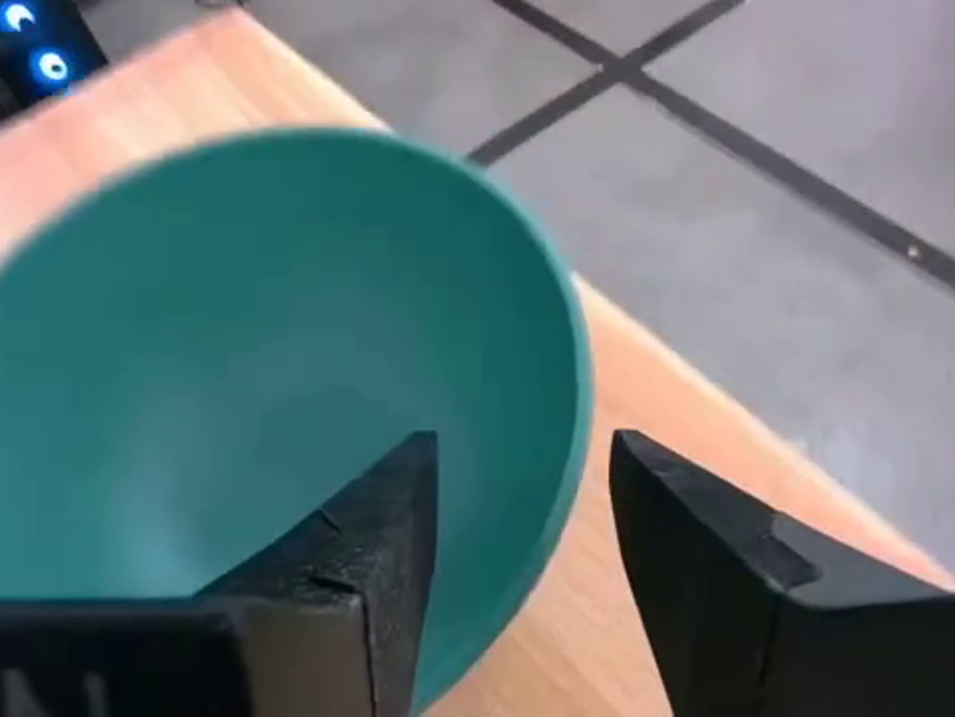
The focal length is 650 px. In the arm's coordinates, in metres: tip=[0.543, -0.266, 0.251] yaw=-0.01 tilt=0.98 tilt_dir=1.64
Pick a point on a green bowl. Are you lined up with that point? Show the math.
Green bowl: pixel (223, 359)
Where the gripper would land if lowered straight down: (552, 592)
Gap right in the picture: about -0.091 m
Gap up in the picture: about 0.060 m
Picture right, in the arm's axes = (cos(yaw), sin(yaw)) = (cos(-0.01), sin(-0.01)) = (1.000, -0.010)
Picture up, in the arm's axes = (-sin(yaw), cos(yaw)) = (0.010, 1.000)
Move = gap right * picture right + gap up * picture up = -0.091 * (1.000, -0.010) + 0.060 * (0.010, 1.000) = (-0.090, 0.061) m
Target = tip + move = (0.543, -0.266) + (-0.090, 0.061) = (0.453, -0.205) m
Length of the move = sqrt((-0.090)^2 + 0.061^2) = 0.109 m
Lined up (within 0.02 m)? 0.109 >= 0.02, so no
